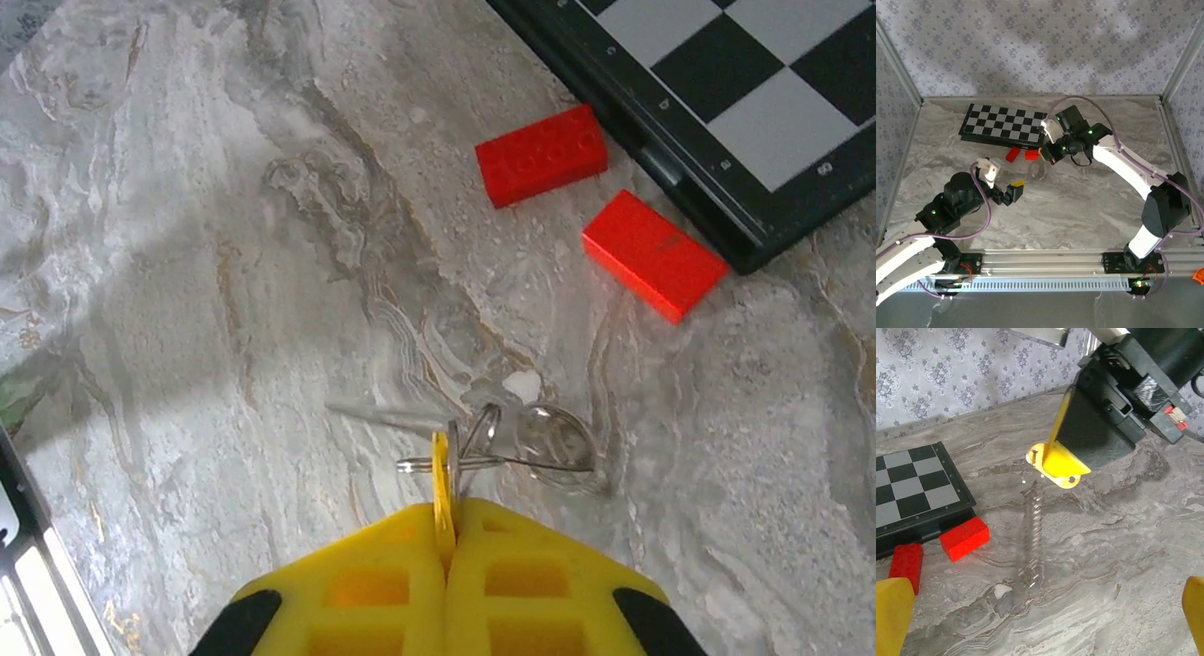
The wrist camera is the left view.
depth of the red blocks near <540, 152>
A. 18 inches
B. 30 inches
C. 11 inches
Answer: C
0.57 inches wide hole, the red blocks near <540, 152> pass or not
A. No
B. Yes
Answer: A
